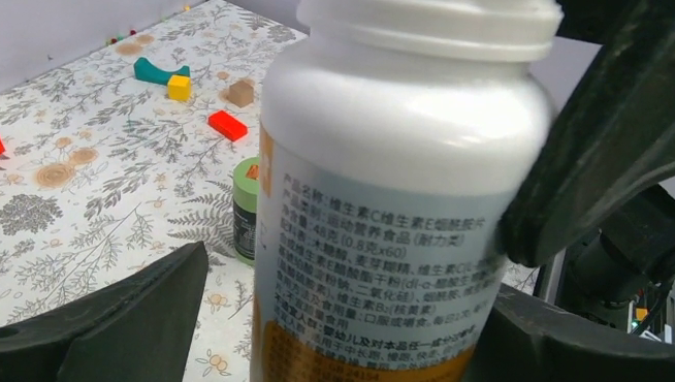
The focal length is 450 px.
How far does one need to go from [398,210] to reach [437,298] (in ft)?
0.058

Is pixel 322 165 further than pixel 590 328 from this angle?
No

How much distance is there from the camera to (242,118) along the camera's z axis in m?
0.619

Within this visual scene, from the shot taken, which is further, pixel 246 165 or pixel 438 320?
pixel 246 165

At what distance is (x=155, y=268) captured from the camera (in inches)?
4.44

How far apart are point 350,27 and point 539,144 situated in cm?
3.0

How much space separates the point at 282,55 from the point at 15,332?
6.4cm

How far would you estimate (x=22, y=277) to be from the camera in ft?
1.314

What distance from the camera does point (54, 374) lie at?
63mm

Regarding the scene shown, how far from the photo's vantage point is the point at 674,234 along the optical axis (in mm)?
387

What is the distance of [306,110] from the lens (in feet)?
0.201

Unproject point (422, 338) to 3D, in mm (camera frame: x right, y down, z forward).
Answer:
(14, 24, 73)

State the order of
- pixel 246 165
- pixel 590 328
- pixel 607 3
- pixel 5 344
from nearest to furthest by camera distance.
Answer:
pixel 5 344 → pixel 590 328 → pixel 607 3 → pixel 246 165

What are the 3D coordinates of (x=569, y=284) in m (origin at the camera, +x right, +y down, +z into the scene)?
(0.251, 0.101, 0.487)

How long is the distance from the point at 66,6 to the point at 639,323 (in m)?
0.844

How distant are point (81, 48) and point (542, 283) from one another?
29.10 inches

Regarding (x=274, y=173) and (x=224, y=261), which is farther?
(x=224, y=261)

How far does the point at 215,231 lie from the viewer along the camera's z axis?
0.475 meters

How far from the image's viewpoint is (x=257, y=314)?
0.290 ft

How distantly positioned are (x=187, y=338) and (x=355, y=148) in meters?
0.095

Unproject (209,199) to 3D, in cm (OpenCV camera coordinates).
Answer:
(-14.8, 1.0, 50.5)

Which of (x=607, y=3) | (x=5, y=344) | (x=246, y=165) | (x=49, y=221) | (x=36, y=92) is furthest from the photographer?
(x=36, y=92)

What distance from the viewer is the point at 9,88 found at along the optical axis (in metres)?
0.610
